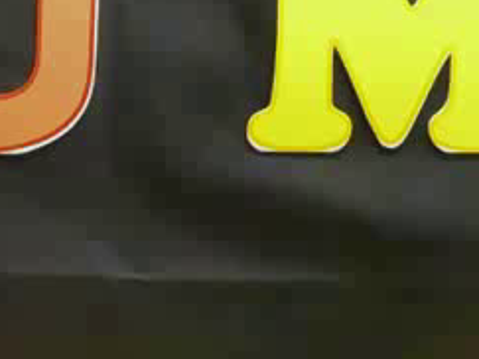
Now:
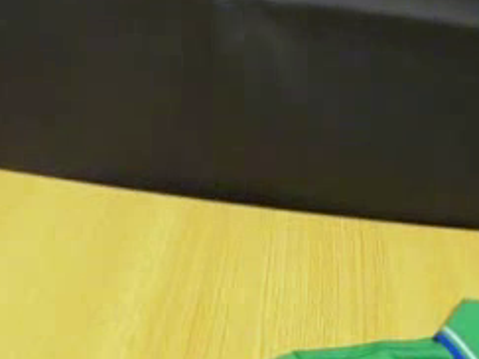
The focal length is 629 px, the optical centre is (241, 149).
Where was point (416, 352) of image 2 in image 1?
out of view
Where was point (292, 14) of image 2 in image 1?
[158, 284]
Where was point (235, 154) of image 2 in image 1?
out of view
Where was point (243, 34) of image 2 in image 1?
[130, 298]
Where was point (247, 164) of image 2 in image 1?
out of view
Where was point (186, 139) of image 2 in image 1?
out of view
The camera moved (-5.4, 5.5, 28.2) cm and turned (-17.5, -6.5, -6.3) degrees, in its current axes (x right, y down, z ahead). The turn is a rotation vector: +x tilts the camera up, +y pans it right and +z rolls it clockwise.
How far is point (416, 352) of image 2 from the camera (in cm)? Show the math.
Same point in image 1: out of view, so can't triangulate
Depth by eye: about 33.8 cm
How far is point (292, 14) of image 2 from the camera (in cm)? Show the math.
Same point in image 1: (158, 284)
Lens distortion: too large to triangulate
Depth by eye: about 42.3 cm
